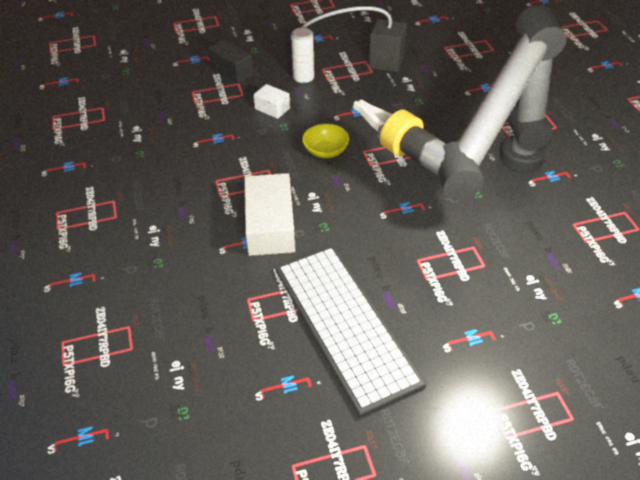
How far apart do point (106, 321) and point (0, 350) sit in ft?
0.630

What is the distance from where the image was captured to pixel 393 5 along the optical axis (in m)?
2.076

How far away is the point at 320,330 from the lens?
1279mm

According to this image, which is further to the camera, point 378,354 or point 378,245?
point 378,245

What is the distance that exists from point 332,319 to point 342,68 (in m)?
0.828

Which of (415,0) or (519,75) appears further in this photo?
(415,0)

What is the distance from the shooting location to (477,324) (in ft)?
4.269

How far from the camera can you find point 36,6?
2.102 metres

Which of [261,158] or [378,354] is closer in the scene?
[378,354]

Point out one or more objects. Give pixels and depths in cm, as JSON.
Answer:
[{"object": "box", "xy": [269, 214], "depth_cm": 140.8}, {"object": "keyboard", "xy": [349, 331], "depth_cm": 127.4}]

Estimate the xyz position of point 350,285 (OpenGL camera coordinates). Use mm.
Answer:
(59, -88, -1346)

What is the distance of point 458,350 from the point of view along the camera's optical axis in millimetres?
1264

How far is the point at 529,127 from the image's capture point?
1.489 m

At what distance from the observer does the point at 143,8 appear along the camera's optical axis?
6.841 ft

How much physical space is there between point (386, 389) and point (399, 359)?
6.5cm

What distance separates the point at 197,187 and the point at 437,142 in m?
0.555

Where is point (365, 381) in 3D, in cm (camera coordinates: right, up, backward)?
(7.8, -24.4, -120.4)

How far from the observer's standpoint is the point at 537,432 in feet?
3.788
